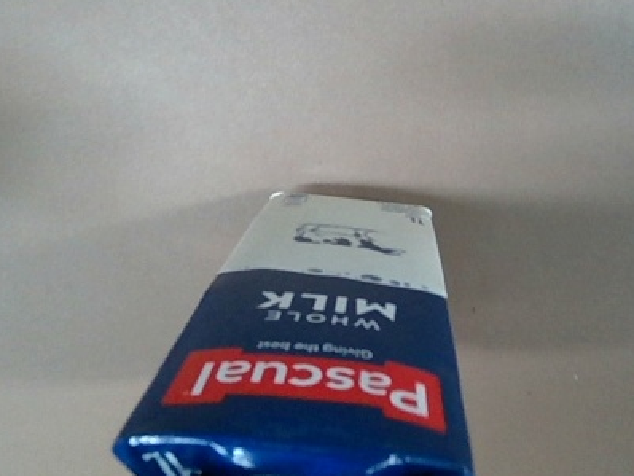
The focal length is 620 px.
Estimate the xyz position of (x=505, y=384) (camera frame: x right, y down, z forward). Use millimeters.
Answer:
(103, 80, 330)

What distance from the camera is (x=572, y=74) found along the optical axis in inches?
11.20

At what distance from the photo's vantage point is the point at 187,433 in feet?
0.36

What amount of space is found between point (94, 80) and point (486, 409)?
270mm

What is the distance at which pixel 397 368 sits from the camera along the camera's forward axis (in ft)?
0.43

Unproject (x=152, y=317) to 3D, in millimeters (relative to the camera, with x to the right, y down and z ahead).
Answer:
(-91, 44, 347)

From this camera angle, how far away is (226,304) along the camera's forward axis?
0.508ft

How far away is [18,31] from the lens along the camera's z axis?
1.029 ft

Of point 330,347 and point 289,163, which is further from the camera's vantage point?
point 289,163

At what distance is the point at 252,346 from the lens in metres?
0.14

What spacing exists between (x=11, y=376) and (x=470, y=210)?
0.28m

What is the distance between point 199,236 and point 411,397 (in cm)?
22.7

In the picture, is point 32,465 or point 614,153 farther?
point 32,465

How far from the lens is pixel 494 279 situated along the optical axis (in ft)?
1.04

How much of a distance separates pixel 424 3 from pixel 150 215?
17.4cm

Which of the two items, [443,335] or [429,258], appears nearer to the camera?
[443,335]

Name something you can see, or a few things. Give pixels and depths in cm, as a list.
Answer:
- carton (313, 347): 13.6 cm

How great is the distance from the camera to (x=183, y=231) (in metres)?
0.33
